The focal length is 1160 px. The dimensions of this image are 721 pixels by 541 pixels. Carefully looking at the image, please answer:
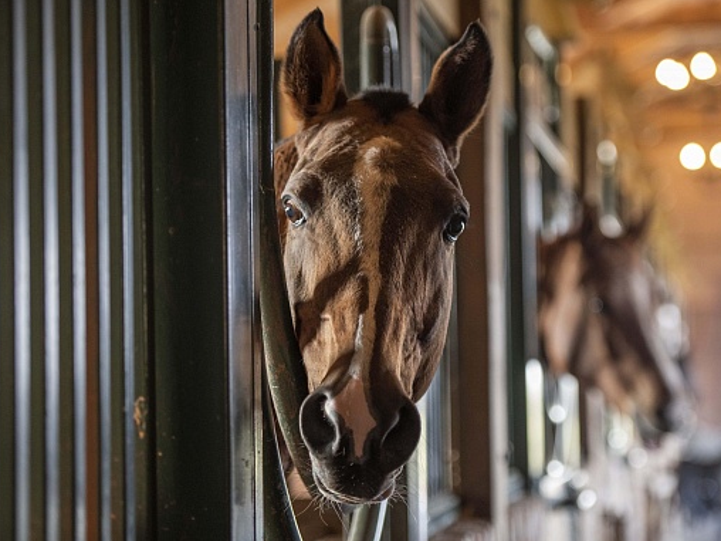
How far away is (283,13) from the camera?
3.23m

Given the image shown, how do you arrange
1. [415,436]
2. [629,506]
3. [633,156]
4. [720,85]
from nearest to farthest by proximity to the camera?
1. [415,436]
2. [629,506]
3. [720,85]
4. [633,156]

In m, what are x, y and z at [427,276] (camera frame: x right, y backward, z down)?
(0.09, -1.56, 0.01)

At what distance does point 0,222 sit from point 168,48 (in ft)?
1.10

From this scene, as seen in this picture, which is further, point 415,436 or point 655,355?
point 655,355

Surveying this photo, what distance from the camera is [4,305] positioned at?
162cm

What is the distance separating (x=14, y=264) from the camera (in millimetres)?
1623

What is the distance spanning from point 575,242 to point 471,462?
1476 mm

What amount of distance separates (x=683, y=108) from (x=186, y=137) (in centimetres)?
1199

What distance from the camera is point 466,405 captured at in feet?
12.7

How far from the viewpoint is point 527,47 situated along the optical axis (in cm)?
531

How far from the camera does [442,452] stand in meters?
3.80

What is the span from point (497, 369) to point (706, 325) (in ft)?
46.7

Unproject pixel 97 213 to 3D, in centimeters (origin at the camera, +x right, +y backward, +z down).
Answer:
(-37, -164, -8)

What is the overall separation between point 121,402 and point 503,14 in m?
3.39

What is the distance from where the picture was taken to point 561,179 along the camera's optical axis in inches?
259

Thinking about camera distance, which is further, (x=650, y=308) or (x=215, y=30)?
(x=650, y=308)

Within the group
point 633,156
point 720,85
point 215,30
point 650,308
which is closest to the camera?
point 215,30

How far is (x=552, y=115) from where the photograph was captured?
6819mm

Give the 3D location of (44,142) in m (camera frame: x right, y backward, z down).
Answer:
(-0.44, -1.63, -0.18)

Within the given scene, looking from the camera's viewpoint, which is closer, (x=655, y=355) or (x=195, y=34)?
(x=195, y=34)

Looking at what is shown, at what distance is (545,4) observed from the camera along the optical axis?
575 cm

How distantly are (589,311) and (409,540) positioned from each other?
2.99 metres
